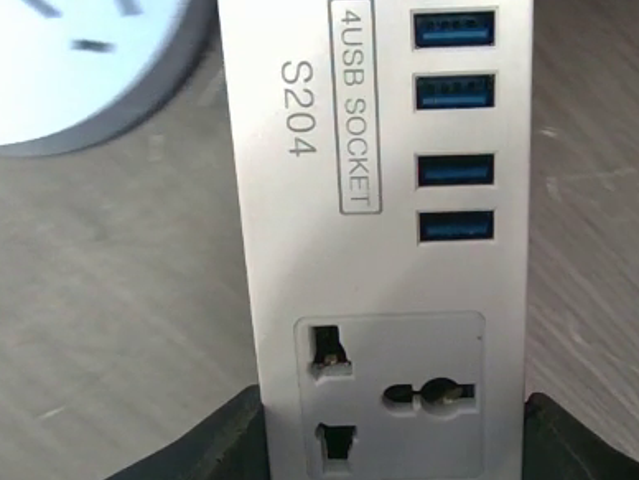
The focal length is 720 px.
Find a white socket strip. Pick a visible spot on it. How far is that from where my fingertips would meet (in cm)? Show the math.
Where the fingertips would meet: pixel (393, 404), depth ≈ 14.9 cm
White socket strip: pixel (374, 12), depth ≈ 11.2 cm
Forward = object depth - fingertip depth = 11.2 - 14.9 = -3.7 cm
Right of the fingertips ≈ -0.2 cm
Down from the fingertips ≈ -6.6 cm
Straight-line distance = sqrt(forward^2 + right^2 + down^2) = sqrt((-3.7)^2 + (-0.2)^2 + (-6.6)^2) = 7.6 cm
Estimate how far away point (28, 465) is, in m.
0.214
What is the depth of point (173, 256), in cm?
21.3
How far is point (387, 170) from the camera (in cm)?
12.0
